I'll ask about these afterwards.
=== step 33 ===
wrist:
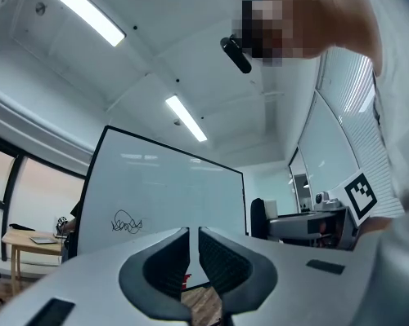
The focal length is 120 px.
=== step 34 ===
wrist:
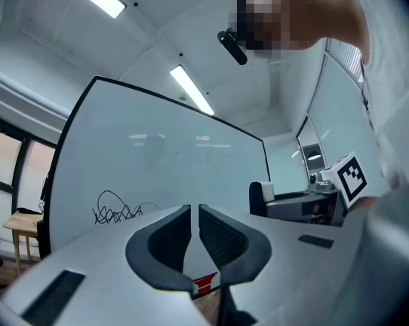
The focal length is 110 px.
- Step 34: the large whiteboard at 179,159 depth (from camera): 1.5 feet
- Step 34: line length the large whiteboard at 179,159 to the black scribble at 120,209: 0.9 feet
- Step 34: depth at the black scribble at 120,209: 0.9 feet
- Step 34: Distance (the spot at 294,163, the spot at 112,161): 9.9 feet
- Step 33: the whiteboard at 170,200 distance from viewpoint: 2.2 feet
